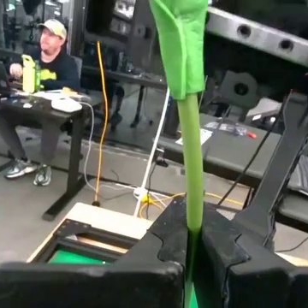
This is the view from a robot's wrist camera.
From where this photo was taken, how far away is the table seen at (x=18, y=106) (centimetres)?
Approximately 164.1 centimetres
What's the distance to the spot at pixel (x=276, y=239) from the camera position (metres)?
Approximately 0.792 metres
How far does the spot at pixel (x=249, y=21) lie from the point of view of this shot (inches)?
Approximately 5.0 inches
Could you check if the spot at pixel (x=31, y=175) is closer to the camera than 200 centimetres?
No
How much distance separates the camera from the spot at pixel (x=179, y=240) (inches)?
Approximately 2.6 inches
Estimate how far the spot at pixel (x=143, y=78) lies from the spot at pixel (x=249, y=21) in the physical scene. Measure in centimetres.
Approximately 315.8 centimetres
